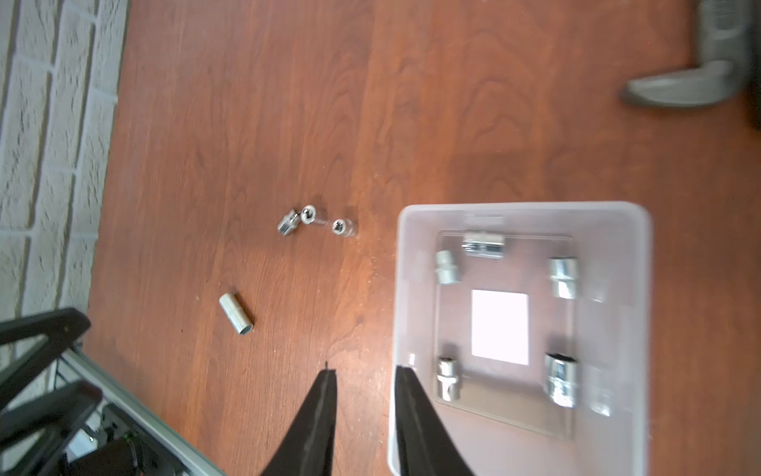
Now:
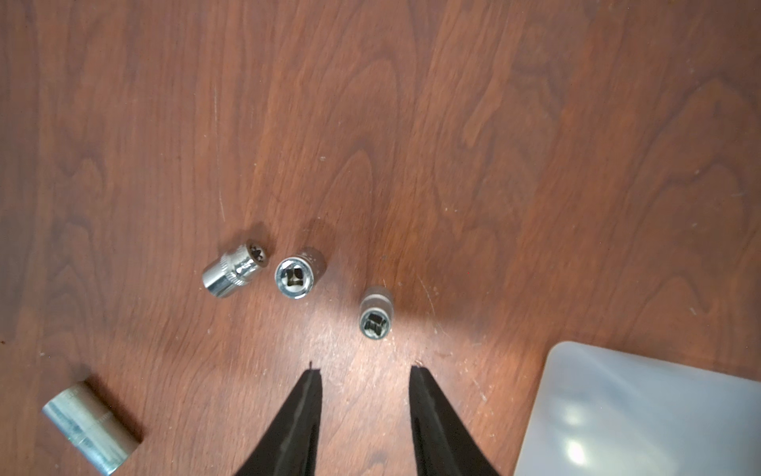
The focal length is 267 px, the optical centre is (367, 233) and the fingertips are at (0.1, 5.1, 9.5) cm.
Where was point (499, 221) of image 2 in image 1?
[400, 175]
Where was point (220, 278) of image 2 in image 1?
[283, 225]
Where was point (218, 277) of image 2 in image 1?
[282, 225]
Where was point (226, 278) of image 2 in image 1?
[285, 224]
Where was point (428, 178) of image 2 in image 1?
[367, 163]
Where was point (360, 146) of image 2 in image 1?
[337, 158]
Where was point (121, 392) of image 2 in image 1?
[247, 299]
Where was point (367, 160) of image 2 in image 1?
[341, 164]
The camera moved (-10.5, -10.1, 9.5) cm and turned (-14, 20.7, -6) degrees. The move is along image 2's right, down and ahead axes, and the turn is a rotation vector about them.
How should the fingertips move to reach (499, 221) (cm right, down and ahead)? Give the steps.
In image 1: (400, 175)
Lens distortion: small
With the camera's turn undone = (400, 175) rotated by (14, -20.7, 6) degrees = (311, 98)
Parallax in x = 311 - 499 = -188 px
Pixels from centre = 311 - 367 = -56 px
Depth = (focal length × move right - pixels from centre × move ahead) / parallax = (267 × (-10.5) - (-56) × 9.5) / (-188) = (-2803.5 - (-532)) / (-188) = -2271.5 / (-188) = 12.1 cm
Right of the camera = (x - centre x) × depth / focal length = (499 - 367) × 12.1 / 267 = 6.0 cm
Down from the camera = (y - centre y) × depth / focal length = (221 - 233) × 12.1 / 267 = -0.5 cm
From the fingertips = (right, down, depth) - fingertips = (6.0, -0.5, 12.1) - (0.1, 5.1, 9.5) = (5.9, -5.6, 2.6) cm
Between the fingers? no
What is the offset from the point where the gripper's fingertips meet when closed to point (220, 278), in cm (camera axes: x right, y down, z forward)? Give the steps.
In image 1: (283, 225)
Lens distortion: small
With the camera's turn undone = (283, 225) rotated by (14, -20.7, 6) degrees = (155, 130)
Parallax in y = 130 - 278 = -148 px
Pixels from centre = 130 - 233 = -103 px
Depth = (focal length × move down - pixels from centre × move ahead) / parallax = (267 × (-10.1) - (-103) × 9.5) / (-148) = (-2696.7 - (-978.5)) / (-148) = -1718.2 / (-148) = 11.6 cm
Right of the camera ≈ -6.3 cm
Down from the camera ≈ 1.8 cm
From the fingertips = (right, down, depth) - fingertips = (-6.3, 1.8, 11.6) - (0.1, 5.1, 9.5) = (-6.4, -3.3, 2.1) cm
Between the fingers? no
